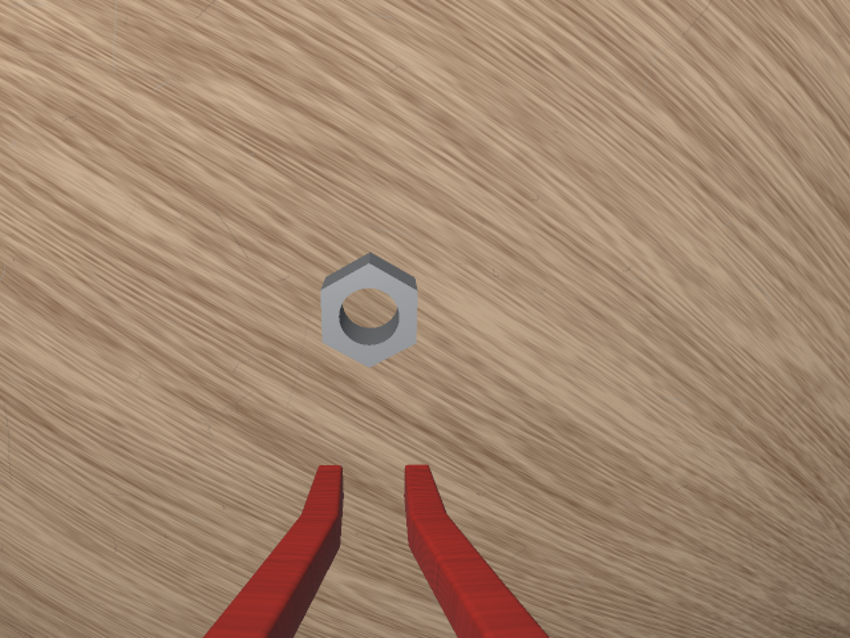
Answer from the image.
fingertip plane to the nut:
8.2 centimetres
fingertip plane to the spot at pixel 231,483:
9.6 centimetres
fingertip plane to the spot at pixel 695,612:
9.4 centimetres
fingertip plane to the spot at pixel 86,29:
9.2 centimetres
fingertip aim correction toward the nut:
0.4 centimetres to the left, then 0.4 centimetres up
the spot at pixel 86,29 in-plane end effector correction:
10.6 centimetres to the left, then 12.0 centimetres up
